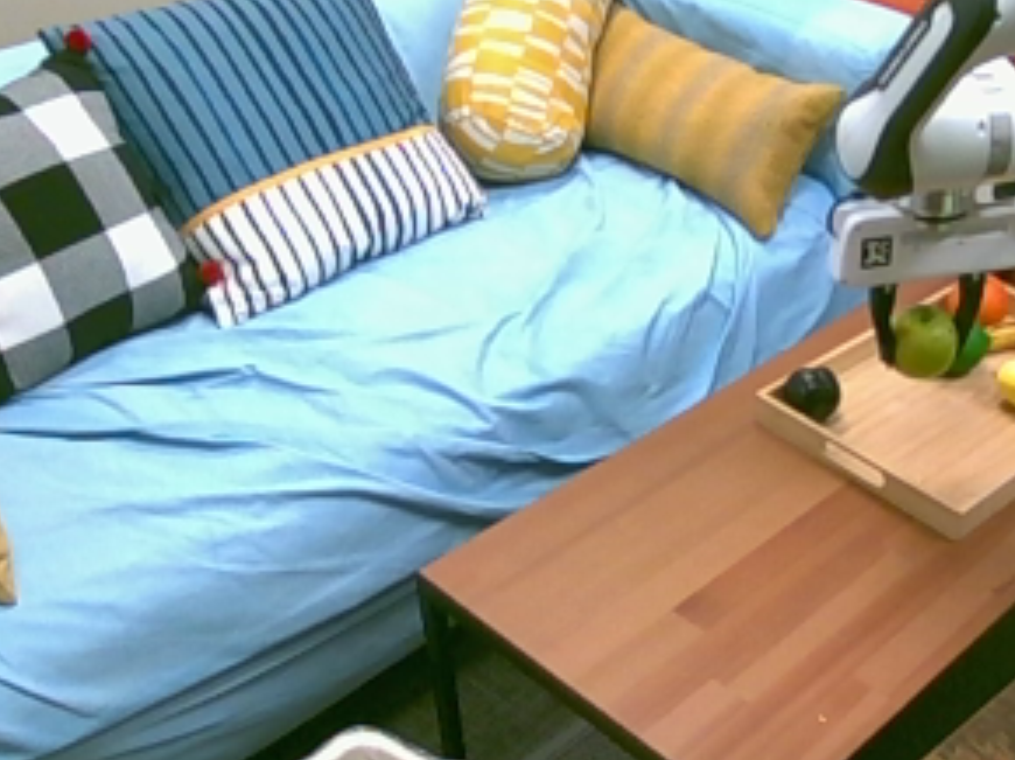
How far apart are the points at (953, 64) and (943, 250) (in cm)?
32.2
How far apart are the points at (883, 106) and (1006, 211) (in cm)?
25.0
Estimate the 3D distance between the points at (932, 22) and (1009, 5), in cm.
7.2
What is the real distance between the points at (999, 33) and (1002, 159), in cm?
17.9
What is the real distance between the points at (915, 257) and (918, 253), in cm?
0.5
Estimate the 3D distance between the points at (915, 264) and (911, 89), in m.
0.279
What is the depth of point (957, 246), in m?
1.344
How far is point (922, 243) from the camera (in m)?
1.335
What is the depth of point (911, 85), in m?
1.090
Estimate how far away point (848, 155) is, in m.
1.179
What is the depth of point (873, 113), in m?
1.144
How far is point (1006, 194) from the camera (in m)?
1.311
